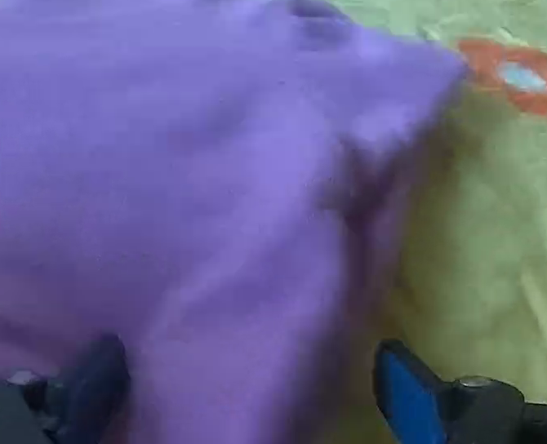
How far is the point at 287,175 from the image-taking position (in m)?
0.197

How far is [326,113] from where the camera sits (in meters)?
0.233

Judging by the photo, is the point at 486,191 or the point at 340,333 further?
the point at 486,191

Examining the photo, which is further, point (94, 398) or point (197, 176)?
point (197, 176)

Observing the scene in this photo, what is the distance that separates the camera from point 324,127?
221 millimetres

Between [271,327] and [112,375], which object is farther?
[271,327]

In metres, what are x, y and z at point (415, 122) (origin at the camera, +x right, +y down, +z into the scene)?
(0.059, -0.041, 0.248)

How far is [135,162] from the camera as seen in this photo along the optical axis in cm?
20.7

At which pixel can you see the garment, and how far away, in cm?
[113,168], 20.4 cm

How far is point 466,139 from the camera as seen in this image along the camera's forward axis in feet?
0.978

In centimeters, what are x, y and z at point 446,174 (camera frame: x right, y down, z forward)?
(7.9, -2.2, 27.2)

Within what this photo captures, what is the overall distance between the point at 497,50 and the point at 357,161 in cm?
24.9

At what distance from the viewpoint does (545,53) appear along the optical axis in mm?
419

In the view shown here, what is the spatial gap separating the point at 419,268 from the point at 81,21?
0.629 ft

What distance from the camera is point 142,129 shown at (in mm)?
221

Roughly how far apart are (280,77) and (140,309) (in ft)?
0.433

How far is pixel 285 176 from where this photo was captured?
7.78 inches

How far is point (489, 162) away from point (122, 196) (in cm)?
18.0
